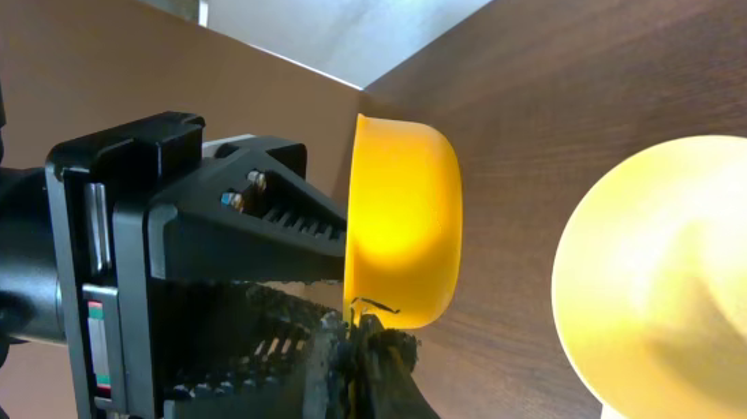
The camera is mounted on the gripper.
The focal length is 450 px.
To fit around the yellow scoop located at (x=406, y=187), the fingers should spread 0.03 metres.
In this image, the depth of the yellow scoop located at (x=406, y=187) is roughly 0.11 metres.
The object referred to as the yellow scoop located at (x=406, y=187) is roughly 0.05 metres long.
